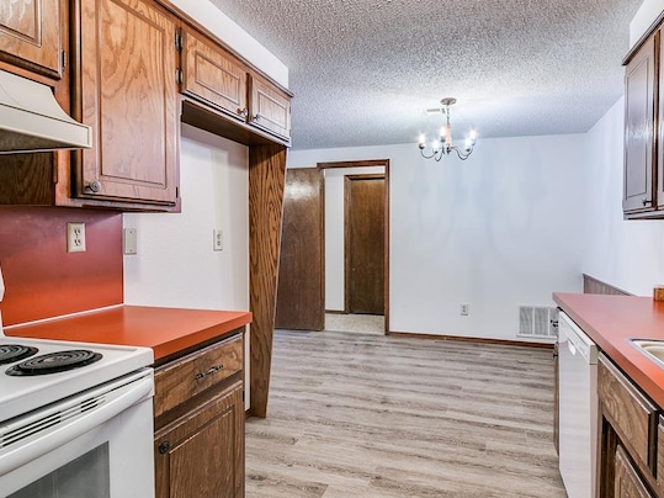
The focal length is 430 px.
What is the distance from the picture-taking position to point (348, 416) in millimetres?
2972

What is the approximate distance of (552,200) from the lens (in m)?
4.47

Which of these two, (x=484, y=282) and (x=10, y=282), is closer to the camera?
(x=10, y=282)

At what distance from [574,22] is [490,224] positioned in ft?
9.18

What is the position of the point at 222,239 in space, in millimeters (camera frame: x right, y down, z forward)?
(-631, -57, 2561)

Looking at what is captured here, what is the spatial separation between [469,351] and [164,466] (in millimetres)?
3620

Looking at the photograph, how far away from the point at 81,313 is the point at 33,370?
736mm

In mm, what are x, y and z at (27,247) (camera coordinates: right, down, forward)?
(-1029, -9, 1538)

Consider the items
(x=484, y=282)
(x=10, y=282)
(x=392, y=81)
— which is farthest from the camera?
(x=484, y=282)

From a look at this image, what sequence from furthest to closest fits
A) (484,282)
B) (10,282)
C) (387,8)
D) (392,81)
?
(484,282)
(392,81)
(387,8)
(10,282)

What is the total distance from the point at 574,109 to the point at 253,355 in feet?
10.5

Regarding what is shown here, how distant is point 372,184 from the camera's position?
21.6 feet

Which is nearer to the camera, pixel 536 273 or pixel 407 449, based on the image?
pixel 407 449

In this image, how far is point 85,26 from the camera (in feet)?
4.49

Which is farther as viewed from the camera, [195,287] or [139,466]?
[195,287]

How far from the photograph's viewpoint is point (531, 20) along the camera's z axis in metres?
2.05

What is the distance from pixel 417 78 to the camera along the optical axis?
2.85 metres

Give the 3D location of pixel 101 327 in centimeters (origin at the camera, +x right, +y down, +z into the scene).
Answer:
(-78, 26, 155)

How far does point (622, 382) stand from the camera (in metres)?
1.23

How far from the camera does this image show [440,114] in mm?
3691

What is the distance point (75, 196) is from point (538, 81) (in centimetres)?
284

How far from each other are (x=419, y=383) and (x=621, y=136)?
2470 millimetres

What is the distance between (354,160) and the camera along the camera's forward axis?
17.2 feet
